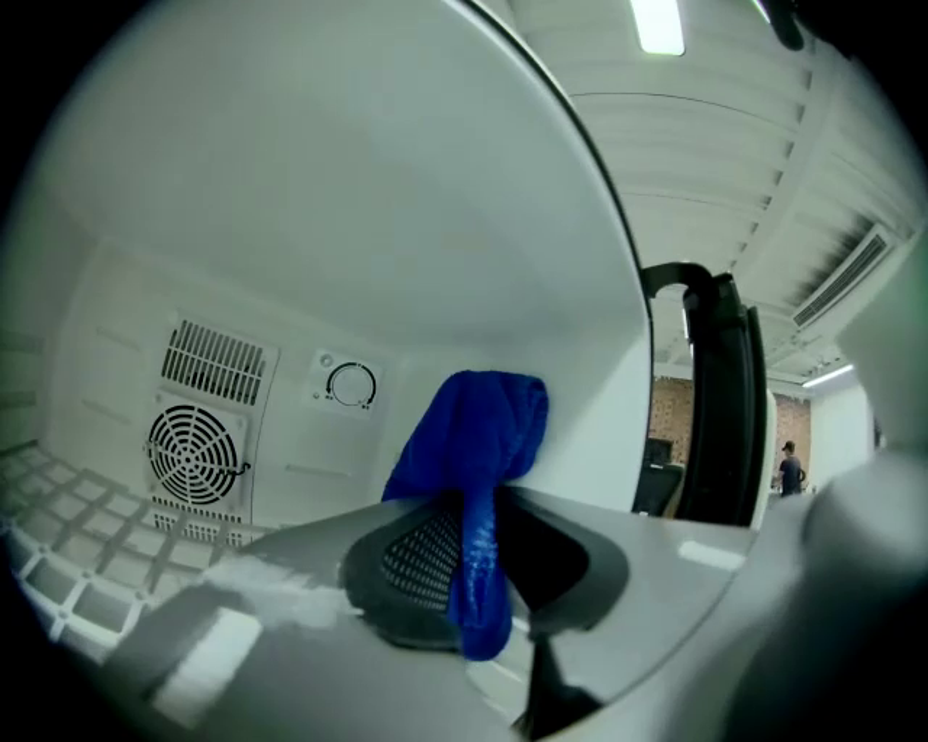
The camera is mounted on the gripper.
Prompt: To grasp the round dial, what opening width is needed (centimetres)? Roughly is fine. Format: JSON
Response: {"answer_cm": 4}

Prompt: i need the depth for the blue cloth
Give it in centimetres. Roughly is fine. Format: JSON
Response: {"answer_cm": 11}

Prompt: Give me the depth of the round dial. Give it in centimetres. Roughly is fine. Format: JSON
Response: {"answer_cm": 19}

